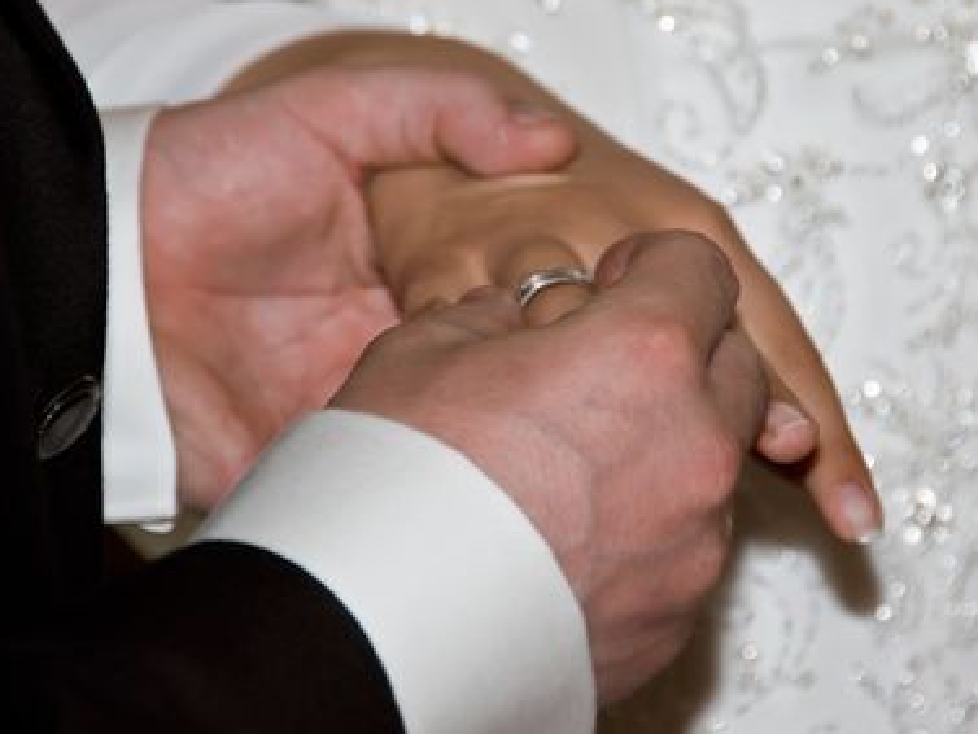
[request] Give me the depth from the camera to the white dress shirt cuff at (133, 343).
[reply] 81 cm
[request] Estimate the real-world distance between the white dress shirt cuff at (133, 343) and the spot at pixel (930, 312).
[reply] 21 cm
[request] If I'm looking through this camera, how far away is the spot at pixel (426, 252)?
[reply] 78 cm
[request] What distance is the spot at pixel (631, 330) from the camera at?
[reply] 68 cm
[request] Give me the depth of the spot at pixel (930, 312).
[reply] 82 cm
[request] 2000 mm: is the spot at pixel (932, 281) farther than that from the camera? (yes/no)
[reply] No
